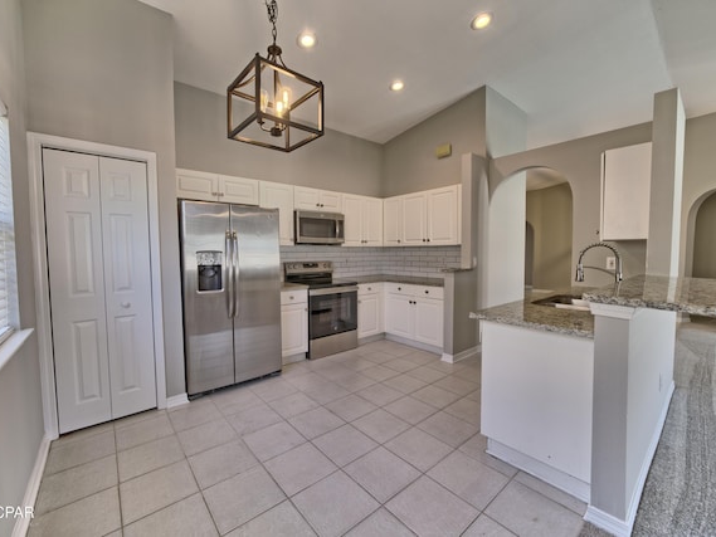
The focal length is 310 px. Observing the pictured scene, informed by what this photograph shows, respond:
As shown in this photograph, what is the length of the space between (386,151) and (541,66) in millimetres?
2269

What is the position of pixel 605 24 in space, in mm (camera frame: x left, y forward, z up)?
(-2312, 3023, 2286)

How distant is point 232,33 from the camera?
270cm

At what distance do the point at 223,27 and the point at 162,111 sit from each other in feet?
2.99

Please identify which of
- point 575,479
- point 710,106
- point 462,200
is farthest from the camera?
point 710,106

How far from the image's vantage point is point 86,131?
7.19 feet

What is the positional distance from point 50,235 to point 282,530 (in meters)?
2.38

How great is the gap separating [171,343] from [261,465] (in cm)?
133

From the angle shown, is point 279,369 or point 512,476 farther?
point 279,369

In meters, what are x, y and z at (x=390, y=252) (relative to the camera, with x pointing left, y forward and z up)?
(-0.53, 5.25, 0.27)

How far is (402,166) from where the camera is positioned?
4.93m

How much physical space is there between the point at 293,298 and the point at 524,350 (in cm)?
247

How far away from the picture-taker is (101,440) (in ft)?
7.05

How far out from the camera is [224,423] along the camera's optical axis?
2399mm

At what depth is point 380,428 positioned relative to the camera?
2358mm

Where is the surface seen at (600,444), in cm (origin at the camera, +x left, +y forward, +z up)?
(-118, 157, -86)

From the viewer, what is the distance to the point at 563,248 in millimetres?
8261

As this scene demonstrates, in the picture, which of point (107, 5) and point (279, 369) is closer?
point (107, 5)

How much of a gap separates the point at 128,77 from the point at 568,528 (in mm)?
3985

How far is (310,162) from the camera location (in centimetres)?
434

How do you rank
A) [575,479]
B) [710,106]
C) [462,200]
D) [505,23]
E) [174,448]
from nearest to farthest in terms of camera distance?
[575,479]
[174,448]
[505,23]
[462,200]
[710,106]

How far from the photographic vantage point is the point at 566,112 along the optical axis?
457 centimetres

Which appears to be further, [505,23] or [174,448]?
[505,23]
